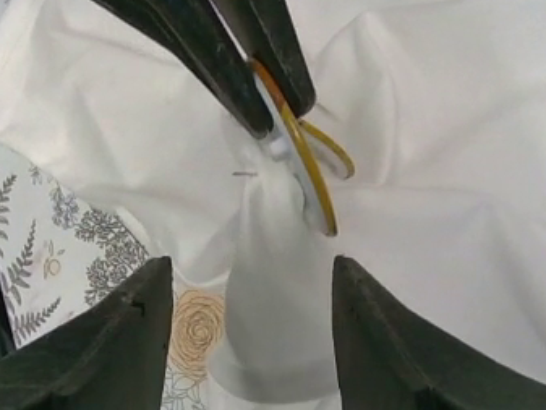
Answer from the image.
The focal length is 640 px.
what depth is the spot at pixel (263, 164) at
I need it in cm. 15.0cm
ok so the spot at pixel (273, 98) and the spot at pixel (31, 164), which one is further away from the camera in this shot the spot at pixel (31, 164)
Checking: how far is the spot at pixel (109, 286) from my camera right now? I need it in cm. 30.1cm
